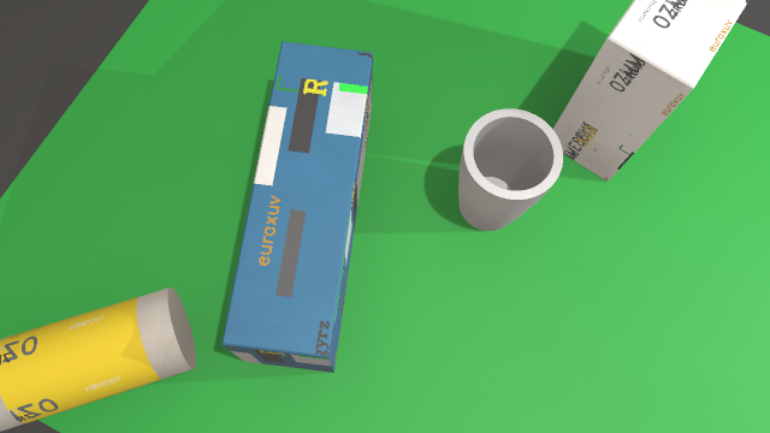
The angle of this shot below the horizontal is 71°.
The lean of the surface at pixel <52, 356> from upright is 89°.
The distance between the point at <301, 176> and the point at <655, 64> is 166 mm.
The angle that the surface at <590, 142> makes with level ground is 90°.
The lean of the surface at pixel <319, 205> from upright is 90°.
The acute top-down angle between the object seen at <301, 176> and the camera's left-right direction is 83°.
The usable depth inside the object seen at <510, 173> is 61 mm.
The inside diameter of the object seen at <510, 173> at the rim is 38 mm.
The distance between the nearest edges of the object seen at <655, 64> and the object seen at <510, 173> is 29 mm.
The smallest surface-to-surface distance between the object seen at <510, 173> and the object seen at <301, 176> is 50 mm.
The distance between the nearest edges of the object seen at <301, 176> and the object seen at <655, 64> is 104 mm.
